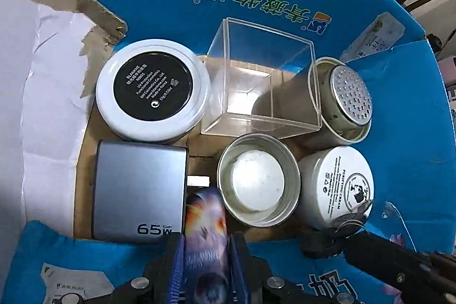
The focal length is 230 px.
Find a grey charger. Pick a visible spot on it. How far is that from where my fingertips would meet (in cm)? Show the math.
Where the fingertips would meet: pixel (203, 237), depth ≈ 13.1 cm
Grey charger: pixel (139, 189), depth ≈ 12.0 cm
Forward = object depth − fingertip depth = 12.0 − 13.1 = -1.1 cm
Right of the fingertips ≈ -3.4 cm
Down from the fingertips ≈ -2.8 cm
Total distance = √(forward² + right² + down²) = √((-1.1)² + (-3.4)² + (-2.8)²) = 4.5 cm
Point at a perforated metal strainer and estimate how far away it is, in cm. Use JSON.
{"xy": [353, 95], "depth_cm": 12.9}
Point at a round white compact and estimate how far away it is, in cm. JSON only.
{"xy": [152, 89], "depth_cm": 12.7}
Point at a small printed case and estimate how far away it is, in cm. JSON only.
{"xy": [206, 219], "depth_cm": 12.2}
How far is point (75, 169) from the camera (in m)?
0.138
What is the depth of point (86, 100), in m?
0.138
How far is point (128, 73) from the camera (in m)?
0.125
